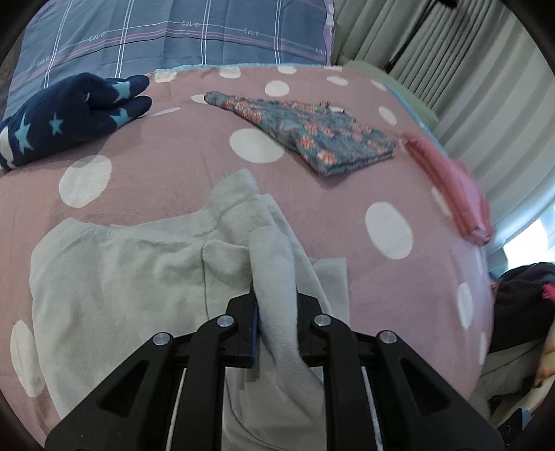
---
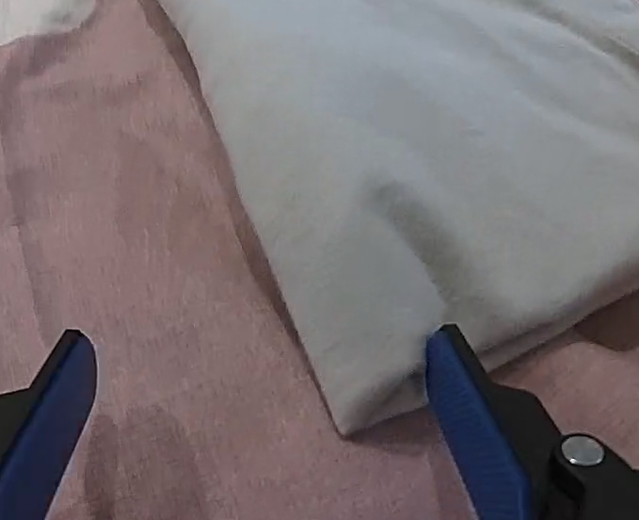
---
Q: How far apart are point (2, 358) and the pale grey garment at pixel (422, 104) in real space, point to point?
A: 13.1 centimetres
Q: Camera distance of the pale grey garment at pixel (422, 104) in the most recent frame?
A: 16.0 centimetres
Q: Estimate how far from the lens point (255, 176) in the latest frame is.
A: 14.7 centimetres
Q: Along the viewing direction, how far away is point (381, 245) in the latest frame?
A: 13.2 centimetres
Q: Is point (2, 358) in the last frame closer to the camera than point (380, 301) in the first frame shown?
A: yes
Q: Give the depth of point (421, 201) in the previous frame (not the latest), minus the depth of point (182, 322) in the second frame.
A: 13.0 centimetres
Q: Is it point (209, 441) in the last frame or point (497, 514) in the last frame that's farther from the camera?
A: point (209, 441) in the last frame
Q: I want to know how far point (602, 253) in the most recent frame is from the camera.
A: 14.6 centimetres
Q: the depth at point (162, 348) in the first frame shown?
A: 6.0 centimetres
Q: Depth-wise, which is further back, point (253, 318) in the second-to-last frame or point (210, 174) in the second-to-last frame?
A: point (210, 174) in the second-to-last frame
